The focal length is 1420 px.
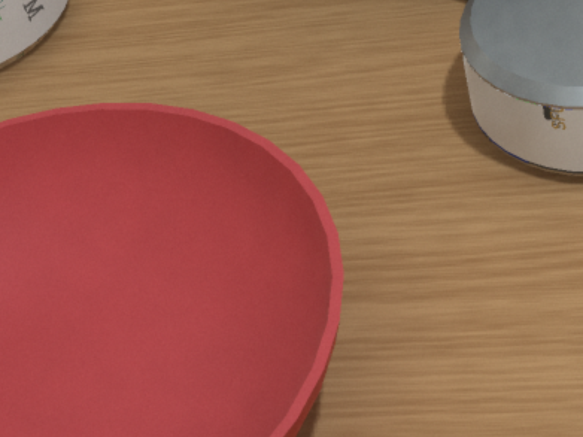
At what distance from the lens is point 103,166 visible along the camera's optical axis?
0.436 meters

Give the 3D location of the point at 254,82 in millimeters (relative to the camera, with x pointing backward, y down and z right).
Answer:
(-492, -47, -13)

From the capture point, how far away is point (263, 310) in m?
0.397

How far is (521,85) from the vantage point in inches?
16.06

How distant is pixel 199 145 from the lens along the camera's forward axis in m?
0.420

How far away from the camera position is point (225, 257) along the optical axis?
0.414 meters

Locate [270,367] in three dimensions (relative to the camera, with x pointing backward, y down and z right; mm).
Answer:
(-382, 40, -6)

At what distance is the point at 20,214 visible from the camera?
1.443ft

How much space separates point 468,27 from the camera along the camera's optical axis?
431 mm

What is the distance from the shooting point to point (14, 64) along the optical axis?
53.3 cm

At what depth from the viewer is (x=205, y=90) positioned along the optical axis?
1.626ft
